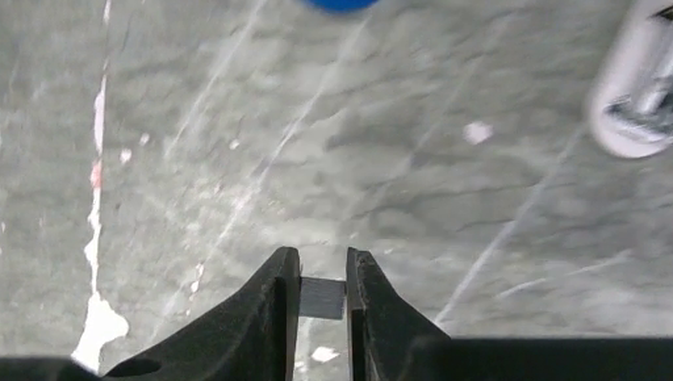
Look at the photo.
Q1. Estimate depth: the spot at (607, 231).
A1. 0.185 metres.

Q2. Estimate depth: the small grey strip seen at (324, 297).
A2. 0.153 metres.

Q3. Estimate depth: the spot at (661, 225).
A3. 0.184 metres.

